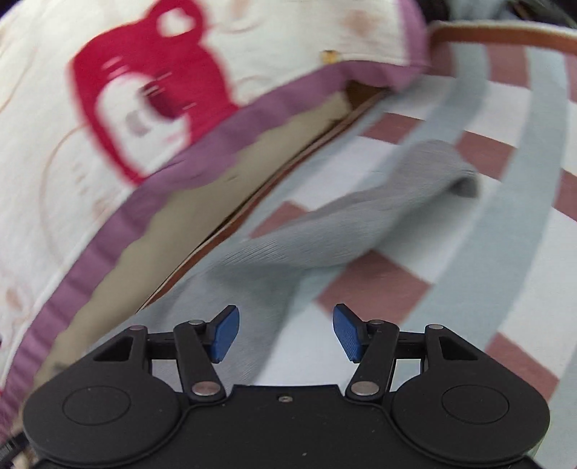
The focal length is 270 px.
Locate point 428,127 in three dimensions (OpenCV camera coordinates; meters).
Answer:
(0.182, -0.155, 0.278)

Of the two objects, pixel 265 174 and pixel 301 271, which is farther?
pixel 265 174

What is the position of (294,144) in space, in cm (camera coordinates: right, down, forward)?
(1.3, -14.3, 34.8)

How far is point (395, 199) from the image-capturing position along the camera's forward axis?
0.189m

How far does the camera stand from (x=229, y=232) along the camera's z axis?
0.322 metres

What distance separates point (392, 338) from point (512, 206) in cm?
20.1

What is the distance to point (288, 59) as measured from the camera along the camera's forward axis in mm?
278

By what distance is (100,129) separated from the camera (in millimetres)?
195

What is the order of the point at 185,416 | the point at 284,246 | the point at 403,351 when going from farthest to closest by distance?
the point at 284,246, the point at 403,351, the point at 185,416

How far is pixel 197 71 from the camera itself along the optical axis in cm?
22.4

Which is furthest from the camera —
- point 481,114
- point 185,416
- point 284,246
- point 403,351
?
point 481,114

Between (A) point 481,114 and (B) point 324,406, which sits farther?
(A) point 481,114

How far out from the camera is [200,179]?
0.237 m

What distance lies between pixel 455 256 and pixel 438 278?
0.024 metres

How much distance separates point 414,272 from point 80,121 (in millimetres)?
331

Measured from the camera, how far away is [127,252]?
27.7 centimetres

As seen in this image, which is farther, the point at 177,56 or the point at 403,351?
the point at 177,56

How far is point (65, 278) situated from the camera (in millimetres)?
237

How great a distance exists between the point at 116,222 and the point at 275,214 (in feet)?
0.593

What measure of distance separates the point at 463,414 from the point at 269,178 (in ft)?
1.118

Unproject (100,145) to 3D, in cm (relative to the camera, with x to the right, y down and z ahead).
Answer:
(-18.1, -10.2, 20.3)

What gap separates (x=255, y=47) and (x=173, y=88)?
11.7 centimetres

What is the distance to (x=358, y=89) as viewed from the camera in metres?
0.359
